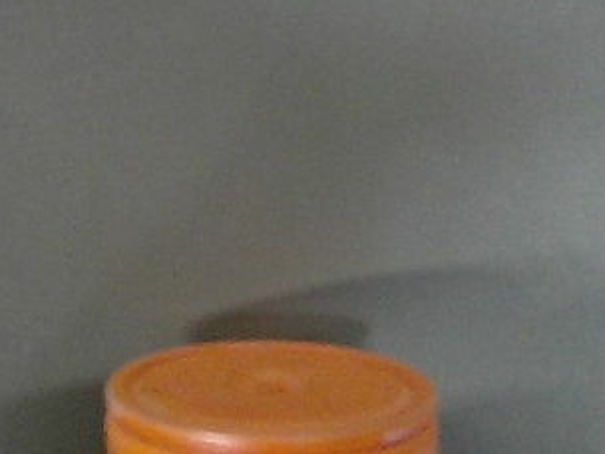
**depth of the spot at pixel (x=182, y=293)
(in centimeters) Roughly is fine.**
15 centimeters from the camera.

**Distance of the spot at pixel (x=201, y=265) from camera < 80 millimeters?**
no

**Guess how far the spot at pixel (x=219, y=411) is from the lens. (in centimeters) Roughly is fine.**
About 12 centimeters.

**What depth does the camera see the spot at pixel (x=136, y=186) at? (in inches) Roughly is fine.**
Roughly 6 inches from the viewpoint.

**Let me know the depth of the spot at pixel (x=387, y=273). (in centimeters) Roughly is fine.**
That's 16 centimeters.

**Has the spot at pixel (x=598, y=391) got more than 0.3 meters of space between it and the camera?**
no

